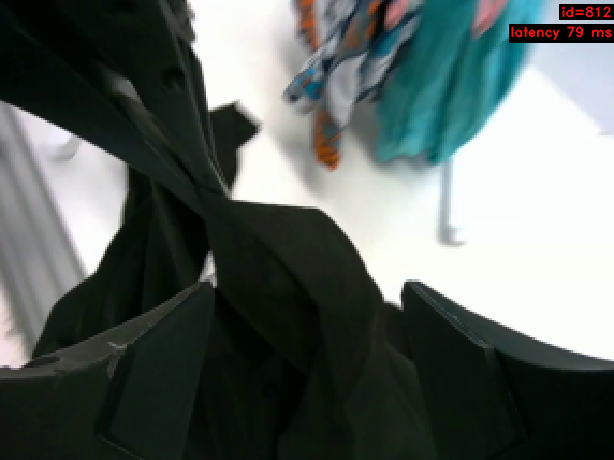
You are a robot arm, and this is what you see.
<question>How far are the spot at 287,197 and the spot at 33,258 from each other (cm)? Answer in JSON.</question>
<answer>{"value_cm": 31.8}</answer>
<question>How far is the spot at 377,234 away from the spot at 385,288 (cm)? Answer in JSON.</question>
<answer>{"value_cm": 6.8}</answer>
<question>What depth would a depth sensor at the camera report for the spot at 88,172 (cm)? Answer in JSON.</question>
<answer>{"value_cm": 48.6}</answer>
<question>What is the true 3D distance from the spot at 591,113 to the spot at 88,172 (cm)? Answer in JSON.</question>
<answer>{"value_cm": 69.2}</answer>
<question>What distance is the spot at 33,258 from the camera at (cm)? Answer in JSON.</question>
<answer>{"value_cm": 45.4}</answer>
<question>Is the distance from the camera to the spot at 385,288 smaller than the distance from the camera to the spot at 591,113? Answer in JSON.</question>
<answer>{"value": true}</answer>
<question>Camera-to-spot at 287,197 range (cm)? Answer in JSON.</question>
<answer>{"value_cm": 47.5}</answer>
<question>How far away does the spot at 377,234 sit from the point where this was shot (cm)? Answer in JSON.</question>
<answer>{"value_cm": 45.7}</answer>
